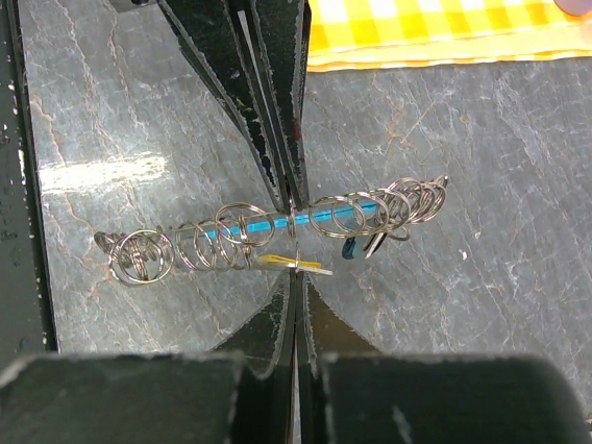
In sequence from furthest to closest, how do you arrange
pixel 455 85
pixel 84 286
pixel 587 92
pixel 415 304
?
1. pixel 587 92
2. pixel 455 85
3. pixel 415 304
4. pixel 84 286

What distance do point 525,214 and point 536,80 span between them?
14.7 cm

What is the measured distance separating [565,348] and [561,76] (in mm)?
289

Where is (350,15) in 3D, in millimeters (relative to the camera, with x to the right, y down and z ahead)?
(51, -193, 380)

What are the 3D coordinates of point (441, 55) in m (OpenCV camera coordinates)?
(0.143, -0.163, 0.396)

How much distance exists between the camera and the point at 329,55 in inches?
14.50

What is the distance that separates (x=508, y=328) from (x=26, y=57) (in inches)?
18.73

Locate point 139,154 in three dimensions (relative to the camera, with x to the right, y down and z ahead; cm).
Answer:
(-12.5, -5.3, 32.5)

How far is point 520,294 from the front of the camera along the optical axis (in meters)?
0.393

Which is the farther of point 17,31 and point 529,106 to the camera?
point 529,106

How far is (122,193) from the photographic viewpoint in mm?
318

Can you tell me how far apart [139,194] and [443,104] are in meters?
0.294

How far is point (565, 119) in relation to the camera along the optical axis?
0.433 meters

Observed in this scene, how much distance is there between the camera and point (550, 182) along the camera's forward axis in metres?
0.418

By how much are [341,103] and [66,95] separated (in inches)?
8.93

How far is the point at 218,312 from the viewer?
32.4 cm

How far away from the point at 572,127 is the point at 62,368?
524 mm

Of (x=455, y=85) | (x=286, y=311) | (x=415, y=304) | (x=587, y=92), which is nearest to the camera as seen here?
(x=286, y=311)

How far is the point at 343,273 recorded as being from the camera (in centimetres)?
35.3

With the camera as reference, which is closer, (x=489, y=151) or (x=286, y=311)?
(x=286, y=311)

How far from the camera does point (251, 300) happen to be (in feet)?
1.088

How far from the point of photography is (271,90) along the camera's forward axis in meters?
0.115

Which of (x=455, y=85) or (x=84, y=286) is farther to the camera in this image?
(x=455, y=85)
